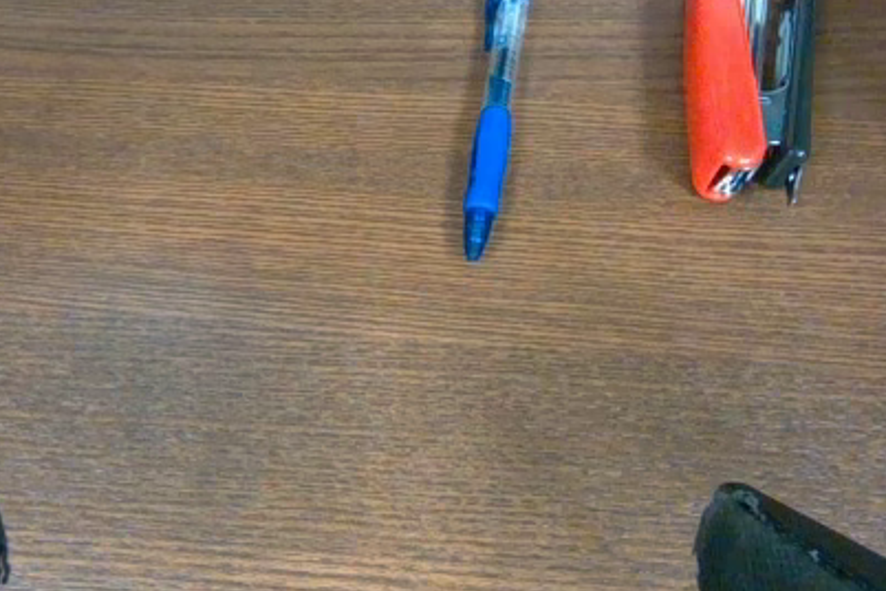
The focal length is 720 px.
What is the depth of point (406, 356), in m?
0.215
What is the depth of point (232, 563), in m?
0.191
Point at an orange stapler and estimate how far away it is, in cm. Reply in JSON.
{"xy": [746, 91], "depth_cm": 22.6}
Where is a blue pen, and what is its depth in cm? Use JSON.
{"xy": [505, 3], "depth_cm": 26.8}
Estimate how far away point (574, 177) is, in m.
0.240
